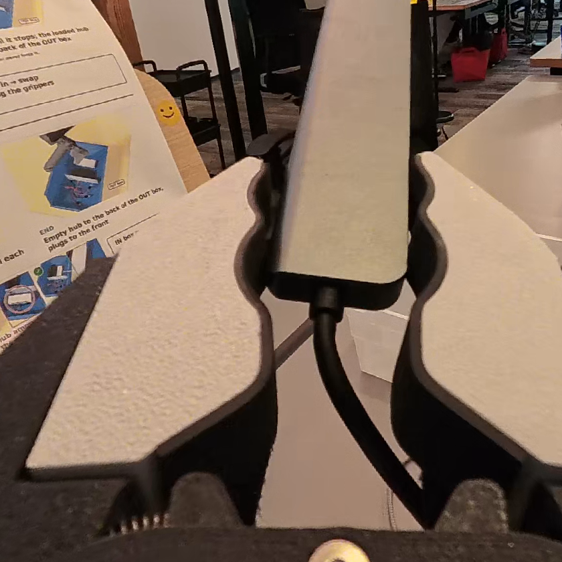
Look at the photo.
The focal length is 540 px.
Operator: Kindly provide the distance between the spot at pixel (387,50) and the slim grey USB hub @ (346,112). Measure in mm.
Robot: 28 millimeters
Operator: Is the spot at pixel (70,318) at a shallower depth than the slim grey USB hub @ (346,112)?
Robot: yep
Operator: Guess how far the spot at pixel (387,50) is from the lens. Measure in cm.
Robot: 13.6 centimeters
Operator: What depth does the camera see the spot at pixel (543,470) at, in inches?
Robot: 2.5 inches
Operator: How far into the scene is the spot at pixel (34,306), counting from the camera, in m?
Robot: 0.432 meters
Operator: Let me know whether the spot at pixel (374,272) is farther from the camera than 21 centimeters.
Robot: nope
